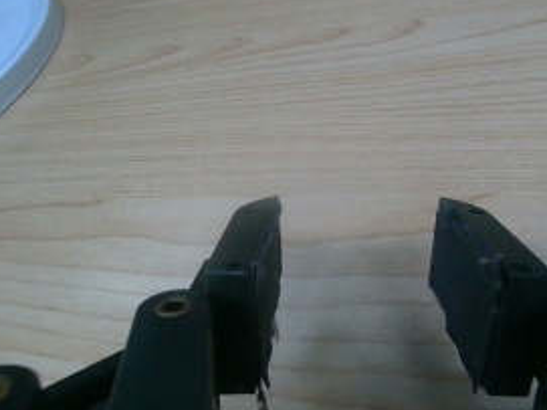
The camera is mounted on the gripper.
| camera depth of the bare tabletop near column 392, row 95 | 16.7 centimeters |
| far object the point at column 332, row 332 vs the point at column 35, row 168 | the point at column 35, row 168 |
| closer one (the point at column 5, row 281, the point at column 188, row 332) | the point at column 188, row 332 |
